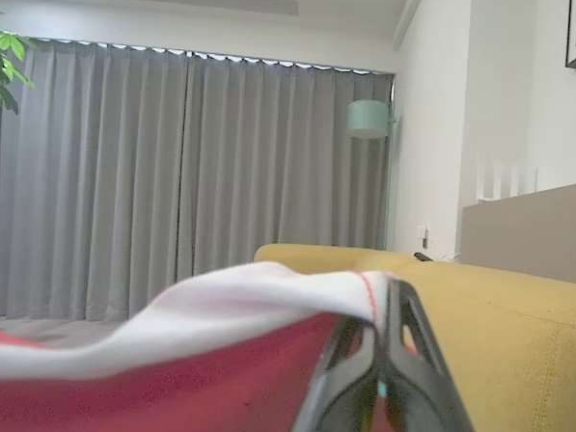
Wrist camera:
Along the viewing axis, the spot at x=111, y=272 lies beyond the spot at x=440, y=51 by 1.45 m.
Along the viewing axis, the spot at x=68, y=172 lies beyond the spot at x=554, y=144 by 2.24 m.
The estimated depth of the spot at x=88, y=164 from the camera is 3.79 m.
